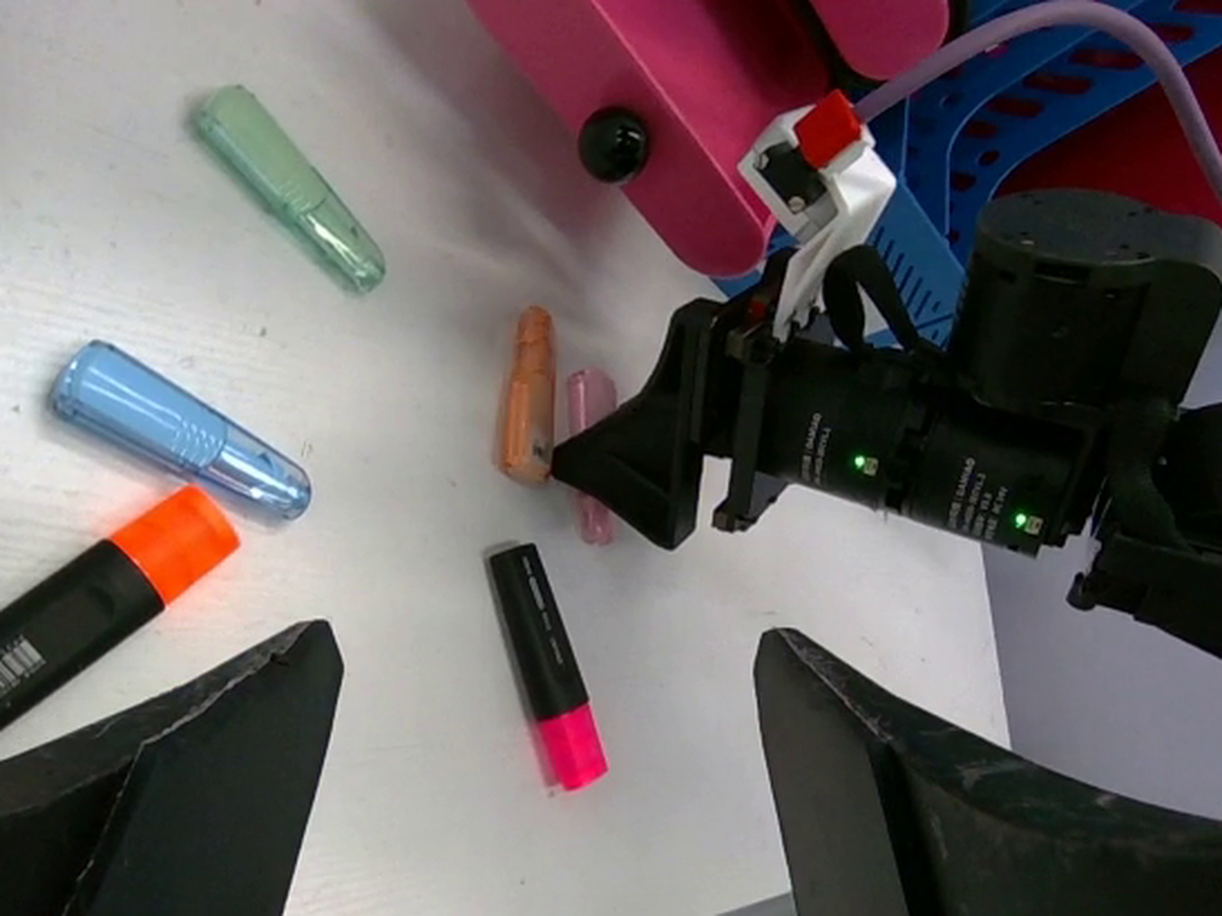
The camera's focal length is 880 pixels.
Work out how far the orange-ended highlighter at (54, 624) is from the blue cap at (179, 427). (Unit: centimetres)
7.2
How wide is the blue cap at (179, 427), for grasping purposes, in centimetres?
2.4
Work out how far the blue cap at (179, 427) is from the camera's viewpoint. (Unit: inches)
10.9
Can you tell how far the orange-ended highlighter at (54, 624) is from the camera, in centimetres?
24.1
